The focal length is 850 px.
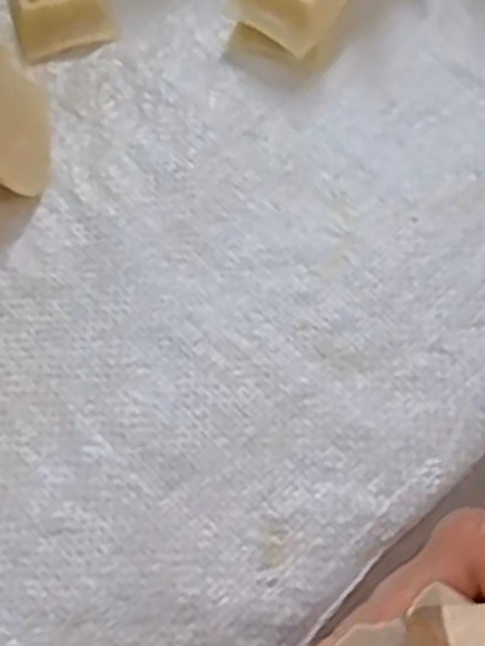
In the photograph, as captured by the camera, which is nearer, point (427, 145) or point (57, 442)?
point (57, 442)

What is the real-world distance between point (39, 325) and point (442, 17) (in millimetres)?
210

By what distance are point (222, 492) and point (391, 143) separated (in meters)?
0.154

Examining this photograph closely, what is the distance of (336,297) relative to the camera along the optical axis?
308 millimetres

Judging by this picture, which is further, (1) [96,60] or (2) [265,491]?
(1) [96,60]

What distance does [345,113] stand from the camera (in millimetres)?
346

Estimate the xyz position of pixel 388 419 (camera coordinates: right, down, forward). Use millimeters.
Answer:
(49, 33, 288)

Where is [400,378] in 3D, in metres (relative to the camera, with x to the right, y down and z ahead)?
(0.054, 0.020, 0.296)

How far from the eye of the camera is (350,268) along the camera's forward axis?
313 millimetres

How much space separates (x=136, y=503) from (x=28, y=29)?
196mm

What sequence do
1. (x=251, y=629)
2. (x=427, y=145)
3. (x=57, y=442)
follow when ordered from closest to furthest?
(x=251, y=629) < (x=57, y=442) < (x=427, y=145)

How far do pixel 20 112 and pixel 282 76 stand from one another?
4.05 inches

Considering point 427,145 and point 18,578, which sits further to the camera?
point 427,145

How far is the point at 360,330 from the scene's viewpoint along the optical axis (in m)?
0.302

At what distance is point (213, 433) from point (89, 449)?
4.1 cm

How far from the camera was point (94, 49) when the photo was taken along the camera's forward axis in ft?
1.156

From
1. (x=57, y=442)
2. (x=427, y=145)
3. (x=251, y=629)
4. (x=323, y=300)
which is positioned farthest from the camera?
(x=427, y=145)

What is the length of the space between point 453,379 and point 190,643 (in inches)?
4.95

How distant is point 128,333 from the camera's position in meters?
0.298

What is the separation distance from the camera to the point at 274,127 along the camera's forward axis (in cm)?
34.0

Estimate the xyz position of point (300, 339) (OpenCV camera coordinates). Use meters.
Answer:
(0.020, 0.006, 0.300)

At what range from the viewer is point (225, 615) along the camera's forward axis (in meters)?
0.253

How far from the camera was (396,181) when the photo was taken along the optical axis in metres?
0.331
